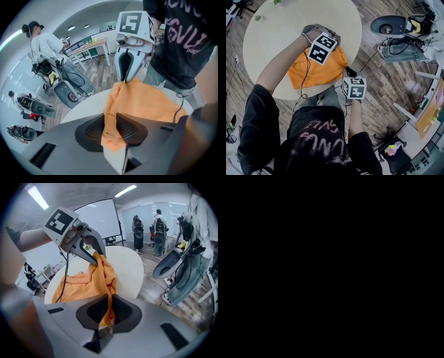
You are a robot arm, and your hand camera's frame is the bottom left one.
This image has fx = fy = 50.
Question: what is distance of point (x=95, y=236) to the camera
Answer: Close to 13.9 cm.

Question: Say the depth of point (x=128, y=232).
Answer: About 319.8 cm from the camera.

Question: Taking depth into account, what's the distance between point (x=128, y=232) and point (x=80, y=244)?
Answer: Around 429.8 cm, point to point.

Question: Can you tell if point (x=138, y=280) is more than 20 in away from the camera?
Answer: no

